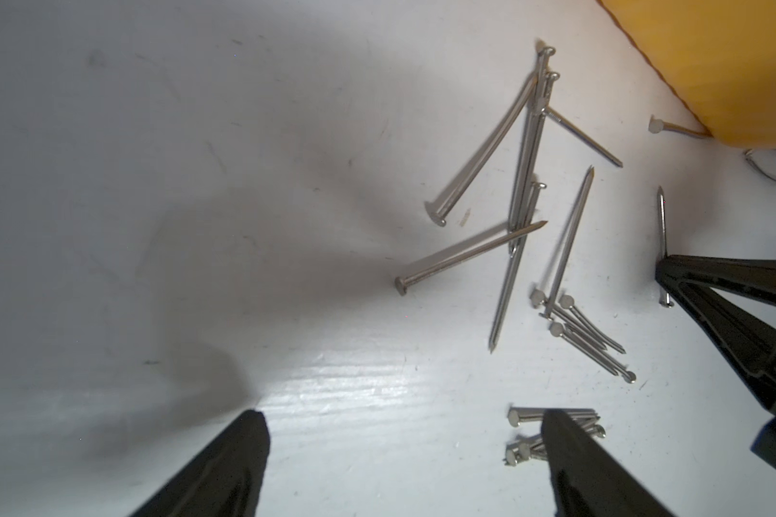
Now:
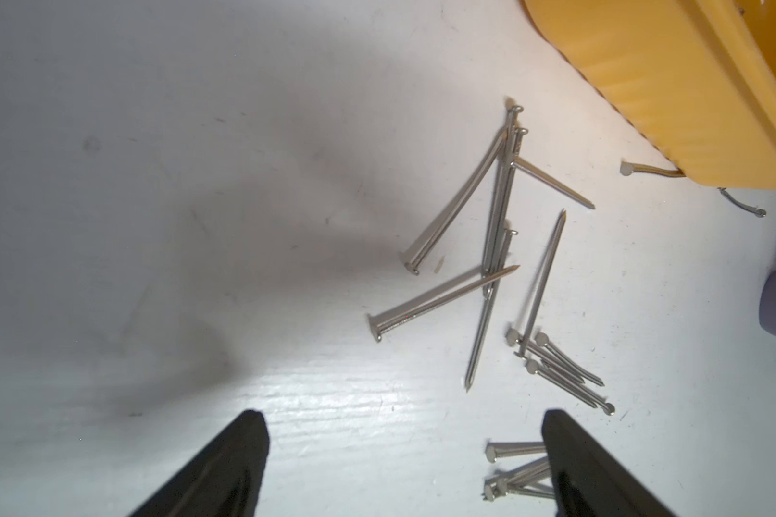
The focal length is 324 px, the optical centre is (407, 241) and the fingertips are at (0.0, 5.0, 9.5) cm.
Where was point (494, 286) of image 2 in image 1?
[520, 243]
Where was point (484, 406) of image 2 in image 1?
[507, 369]
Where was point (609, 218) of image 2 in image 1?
[636, 178]
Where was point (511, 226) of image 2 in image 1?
[539, 180]
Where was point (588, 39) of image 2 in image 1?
out of view
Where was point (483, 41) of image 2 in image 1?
out of view
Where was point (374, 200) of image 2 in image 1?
[398, 142]
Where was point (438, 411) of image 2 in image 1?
[461, 372]
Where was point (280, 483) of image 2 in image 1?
[302, 441]
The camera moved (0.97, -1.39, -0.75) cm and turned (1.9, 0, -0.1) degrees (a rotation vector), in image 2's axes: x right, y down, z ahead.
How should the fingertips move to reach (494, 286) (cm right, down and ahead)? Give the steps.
In image 1: (520, 243)
Lens distortion: small, but non-square pixels can throw off triangulation
Estimated depth ≈ 15.1 cm
Right of the camera = (x − centre x) × depth ÷ focal length = (494 − 407) × 15.1 ÷ 324 = 4.1 cm
Down from the camera = (y − centre y) × depth ÷ focal length = (286 − 241) × 15.1 ÷ 324 = 2.1 cm
Offset = (right, down, depth) − fingertips = (4.1, 2.1, 15.1) − (0.0, 5.0, 9.5) = (4.1, -2.9, 5.6) cm
If I closed now, would that point be between the fingertips? no
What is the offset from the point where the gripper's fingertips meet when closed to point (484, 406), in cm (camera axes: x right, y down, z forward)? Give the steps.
In image 1: (507, 369)
Lens distortion: small
Corrected for the turn = (507, 369) rotated by (-1.9, 0, 0.1) degrees = (508, 382)
Shift in x = 508 − 484 = 24 px
Pixels from centre = 508 − 407 = 101 px
Depth = (focal length × move right − pixels from centre × move ahead) ÷ shift = (324 × 0.97 − 101 × (-0.75)) ÷ 24 = (314.28 − (-75.75)) ÷ 24 = 390.03 ÷ 24 = 16.3 cm
Right of the camera ≈ 3.9 cm
Down from the camera ≈ 7.7 cm
Offset = (right, down, depth) − fingertips = (3.9, 7.7, 16.3) − (0.0, 5.0, 9.5) = (3.9, 2.7, 6.8) cm
If I closed now, would that point be between the fingertips? no
